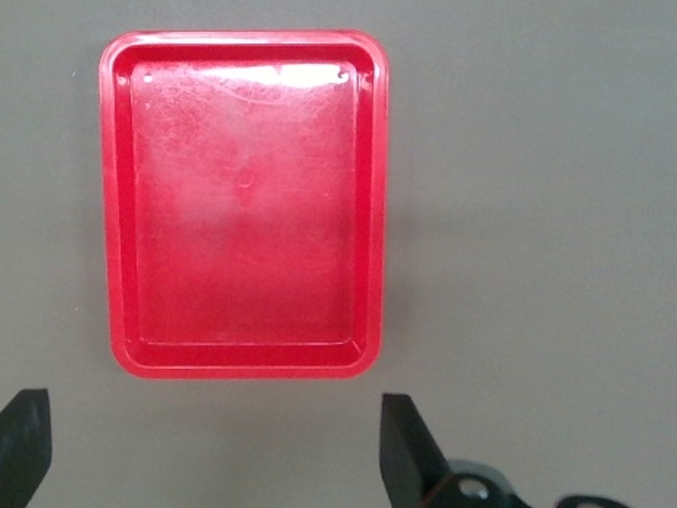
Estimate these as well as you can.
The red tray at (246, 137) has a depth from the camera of twenty-two inches.
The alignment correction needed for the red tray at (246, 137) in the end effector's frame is zero inches to the right and three inches up.
